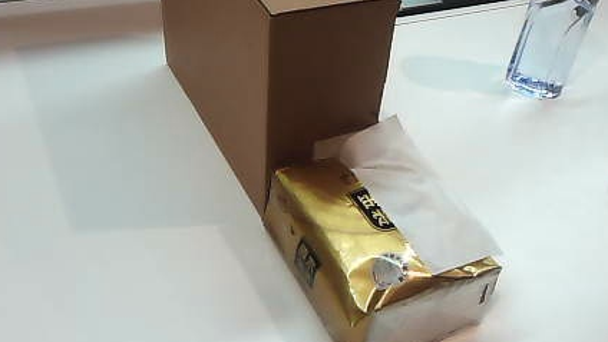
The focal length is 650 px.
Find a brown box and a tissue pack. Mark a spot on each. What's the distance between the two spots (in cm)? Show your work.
Brown box: pixel (280, 23), depth ~ 38.2 cm
Tissue pack: pixel (377, 298), depth ~ 36.9 cm
Gap in the image plane ~ 16.9 cm
Depth gap = 38.2 - 36.9 = 1.3 cm
Total distance = sqrt(gap in the image plane**2 + depth gap**2) = sqrt(16.9**2 + 1.3**2) = 16.9 cm
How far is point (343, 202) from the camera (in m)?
0.418
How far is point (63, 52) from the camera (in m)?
0.618
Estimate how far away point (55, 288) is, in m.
0.408
